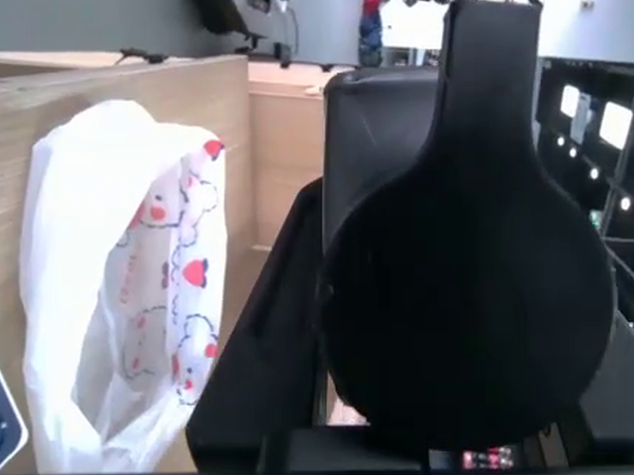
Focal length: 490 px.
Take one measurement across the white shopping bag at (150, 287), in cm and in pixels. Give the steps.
Real span ~ 18.5 cm
Edges: (21, 287), (221, 287)
Span in the image = 221 - 21 = 200 px
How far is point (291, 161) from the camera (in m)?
0.838
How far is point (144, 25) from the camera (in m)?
1.688
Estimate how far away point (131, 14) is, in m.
1.607
